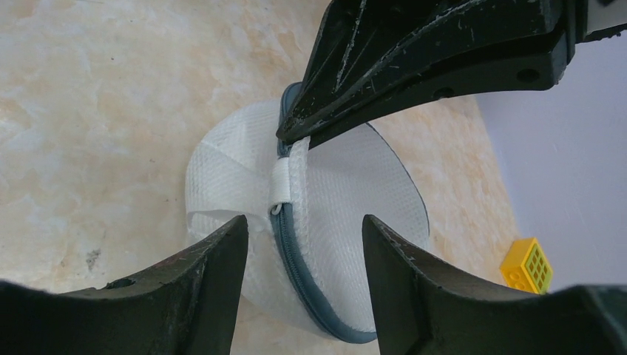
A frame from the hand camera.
Of the two, the bag at (355, 193) and the zip at (287, 248), the one nearest the camera is the zip.
Point (107, 106) lies at roughly 222 millimetres from the camera.
Checking point (497, 95) against point (545, 76), the farther from the camera turns out to be point (497, 95).
The z-distance from the camera to point (317, 282) is 145 millimetres.
Of point (517, 84) and point (184, 15), the one sitting further away is point (184, 15).
Point (107, 106) and point (184, 15) sit about 120 millimetres from each other.
